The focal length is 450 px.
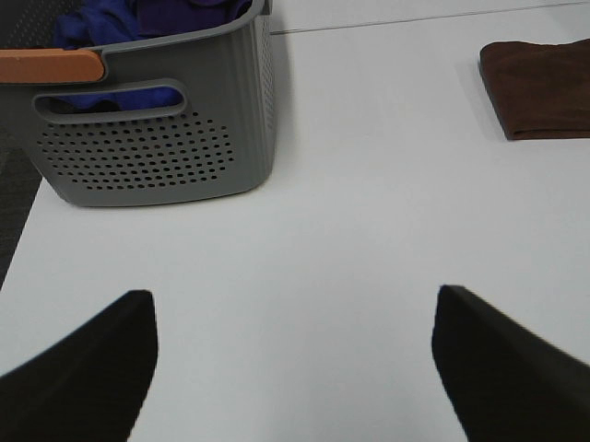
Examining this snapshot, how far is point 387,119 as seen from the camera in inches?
21.73

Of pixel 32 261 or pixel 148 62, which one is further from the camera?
pixel 32 261

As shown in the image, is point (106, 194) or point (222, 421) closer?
point (222, 421)

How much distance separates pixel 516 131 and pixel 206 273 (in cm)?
37.3

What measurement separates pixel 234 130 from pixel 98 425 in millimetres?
344

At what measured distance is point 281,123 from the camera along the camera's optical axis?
558 millimetres

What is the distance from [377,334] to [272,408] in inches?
3.99

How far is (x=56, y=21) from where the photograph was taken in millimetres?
505

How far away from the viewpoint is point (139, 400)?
4.29 inches

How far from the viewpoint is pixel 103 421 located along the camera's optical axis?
0.297 ft

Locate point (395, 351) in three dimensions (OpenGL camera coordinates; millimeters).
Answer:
(82, -120, -365)

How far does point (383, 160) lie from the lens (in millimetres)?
507

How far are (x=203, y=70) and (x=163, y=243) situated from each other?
0.585 ft

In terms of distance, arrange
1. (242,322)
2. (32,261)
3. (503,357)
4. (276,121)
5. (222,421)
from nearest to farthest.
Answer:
(503,357), (222,421), (242,322), (32,261), (276,121)

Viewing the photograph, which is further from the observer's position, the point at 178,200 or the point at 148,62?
the point at 178,200

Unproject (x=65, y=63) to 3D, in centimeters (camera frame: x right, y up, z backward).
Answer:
(-16.8, 10.1, -34.0)

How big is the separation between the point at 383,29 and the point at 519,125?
0.882ft

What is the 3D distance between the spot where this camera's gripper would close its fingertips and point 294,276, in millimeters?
297

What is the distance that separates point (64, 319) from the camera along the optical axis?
40.0 centimetres

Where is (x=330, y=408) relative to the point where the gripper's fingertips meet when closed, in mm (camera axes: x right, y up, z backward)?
(28, -122, -219)

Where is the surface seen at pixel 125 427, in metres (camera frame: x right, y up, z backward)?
(-0.037, -0.050, -0.101)

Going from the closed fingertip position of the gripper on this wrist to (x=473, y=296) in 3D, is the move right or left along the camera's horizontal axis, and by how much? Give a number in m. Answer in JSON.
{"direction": "right", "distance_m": 0.044}

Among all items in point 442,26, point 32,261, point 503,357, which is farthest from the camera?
point 442,26

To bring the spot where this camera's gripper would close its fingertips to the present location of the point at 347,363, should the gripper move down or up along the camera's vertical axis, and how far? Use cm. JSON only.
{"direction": "down", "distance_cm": 9.7}

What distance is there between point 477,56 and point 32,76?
0.538 meters

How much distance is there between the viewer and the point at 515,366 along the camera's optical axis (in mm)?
83

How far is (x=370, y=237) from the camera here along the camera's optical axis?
44.0cm
